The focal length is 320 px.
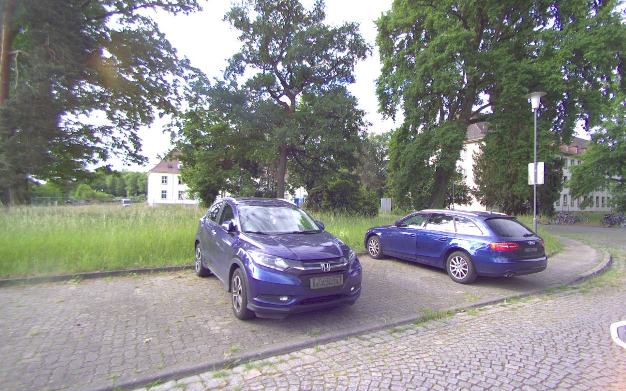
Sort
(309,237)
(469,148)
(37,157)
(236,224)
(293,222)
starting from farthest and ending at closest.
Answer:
1. (469,148)
2. (37,157)
3. (293,222)
4. (236,224)
5. (309,237)

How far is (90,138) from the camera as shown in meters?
24.6

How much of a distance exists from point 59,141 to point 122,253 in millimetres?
18451

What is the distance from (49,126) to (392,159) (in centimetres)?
2493

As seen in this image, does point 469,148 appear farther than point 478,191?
Yes

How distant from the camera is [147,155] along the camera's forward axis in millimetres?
27010

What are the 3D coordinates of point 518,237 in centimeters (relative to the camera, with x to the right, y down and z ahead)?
(393, 74, 620)

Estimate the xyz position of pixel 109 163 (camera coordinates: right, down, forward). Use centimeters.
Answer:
(-1714, -279, 2668)

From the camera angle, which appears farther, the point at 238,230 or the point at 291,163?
the point at 291,163

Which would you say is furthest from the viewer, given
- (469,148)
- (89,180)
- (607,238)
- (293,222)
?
(469,148)

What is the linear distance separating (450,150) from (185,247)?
2271 centimetres

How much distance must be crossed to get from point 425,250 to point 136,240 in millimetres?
6765

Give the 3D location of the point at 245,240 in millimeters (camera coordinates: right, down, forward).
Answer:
(-949, 562, 4349)

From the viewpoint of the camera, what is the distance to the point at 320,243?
444 cm

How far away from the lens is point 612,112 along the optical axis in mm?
43516

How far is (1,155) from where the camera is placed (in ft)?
53.2

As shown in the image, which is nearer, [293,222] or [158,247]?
[293,222]

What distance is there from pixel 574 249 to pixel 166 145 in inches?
1937

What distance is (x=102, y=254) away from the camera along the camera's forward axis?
686 cm

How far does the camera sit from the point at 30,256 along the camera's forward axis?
6267 millimetres

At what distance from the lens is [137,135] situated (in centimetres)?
2507

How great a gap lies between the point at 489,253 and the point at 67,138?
2675cm

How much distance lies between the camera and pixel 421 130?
22932 mm
